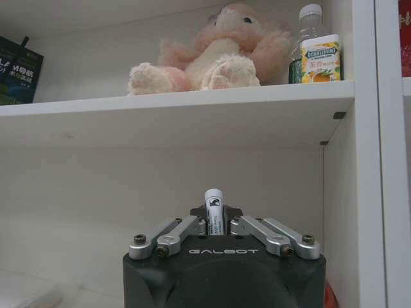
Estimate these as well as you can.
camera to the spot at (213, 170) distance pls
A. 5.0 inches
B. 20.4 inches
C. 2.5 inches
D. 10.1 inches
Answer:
B. 20.4 inches
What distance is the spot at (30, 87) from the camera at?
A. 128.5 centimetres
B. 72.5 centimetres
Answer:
B. 72.5 centimetres
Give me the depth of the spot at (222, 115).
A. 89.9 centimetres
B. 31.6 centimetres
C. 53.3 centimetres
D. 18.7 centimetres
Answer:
B. 31.6 centimetres
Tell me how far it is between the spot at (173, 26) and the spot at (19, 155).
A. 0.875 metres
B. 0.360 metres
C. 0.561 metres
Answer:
C. 0.561 metres
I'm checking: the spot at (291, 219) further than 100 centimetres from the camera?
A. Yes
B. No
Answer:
B. No
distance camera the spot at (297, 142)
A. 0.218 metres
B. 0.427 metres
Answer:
B. 0.427 metres
